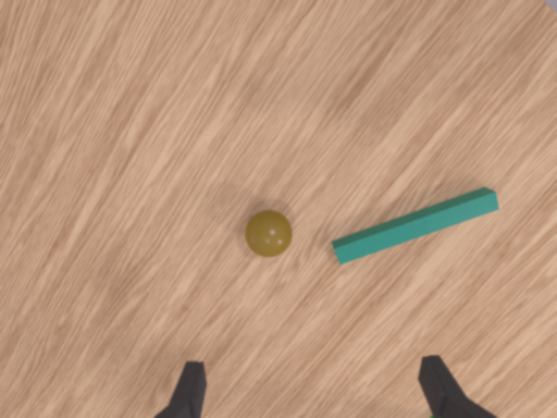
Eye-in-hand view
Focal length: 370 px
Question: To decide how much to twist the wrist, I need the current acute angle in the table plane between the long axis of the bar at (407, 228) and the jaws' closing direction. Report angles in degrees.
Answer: About 19°.

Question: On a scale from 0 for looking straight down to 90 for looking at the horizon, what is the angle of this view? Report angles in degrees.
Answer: About 19°.

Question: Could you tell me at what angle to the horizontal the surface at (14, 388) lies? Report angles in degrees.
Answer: About 0°.

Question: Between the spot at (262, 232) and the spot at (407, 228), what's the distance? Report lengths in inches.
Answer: About 5.3 inches.

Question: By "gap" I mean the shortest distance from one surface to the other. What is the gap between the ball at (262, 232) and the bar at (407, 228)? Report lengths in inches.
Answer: About 1.6 inches.

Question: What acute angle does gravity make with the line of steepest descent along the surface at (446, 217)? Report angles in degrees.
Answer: About 90°.

